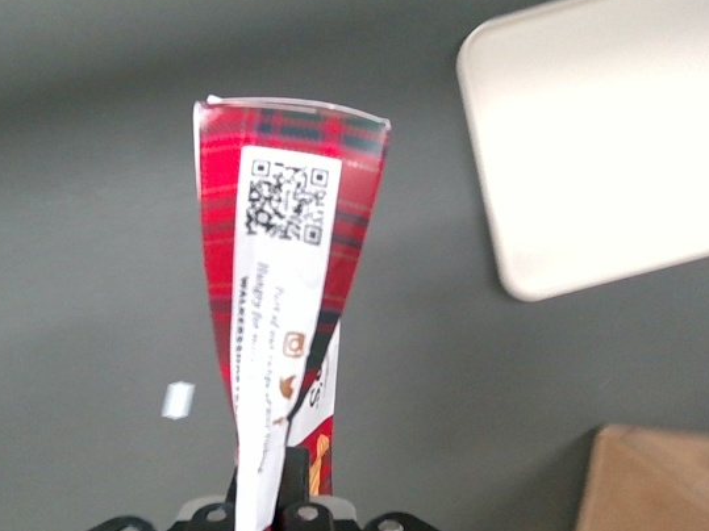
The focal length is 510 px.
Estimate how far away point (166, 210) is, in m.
0.50
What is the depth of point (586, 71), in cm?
47.8
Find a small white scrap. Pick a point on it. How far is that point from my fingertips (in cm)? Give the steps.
Where the fingertips would meet: pixel (269, 468), depth: about 16.3 cm
Small white scrap: pixel (179, 391), depth: about 53.6 cm
Forward = object depth - fingertip depth = 53.6 - 16.3 = 37.3 cm
Right of the fingertips: about -12.2 cm
Down from the fingertips: about 3.8 cm
Distance = sqrt(forward^2 + right^2 + down^2) = sqrt(37.3^2 + (-12.2)^2 + 3.8^2) = 39.4 cm
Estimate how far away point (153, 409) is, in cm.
54.0
